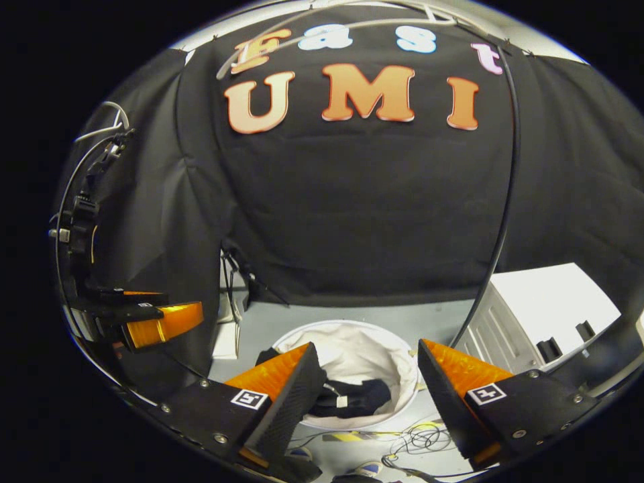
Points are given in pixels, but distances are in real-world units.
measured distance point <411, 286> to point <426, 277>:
0.113 metres
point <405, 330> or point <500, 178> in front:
point <500, 178>
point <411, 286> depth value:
1.157 metres
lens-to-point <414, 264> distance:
1.070 metres
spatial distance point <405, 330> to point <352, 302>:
0.372 metres
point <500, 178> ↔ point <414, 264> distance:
0.705 metres
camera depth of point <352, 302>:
1.246 metres
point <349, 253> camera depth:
1.088 metres
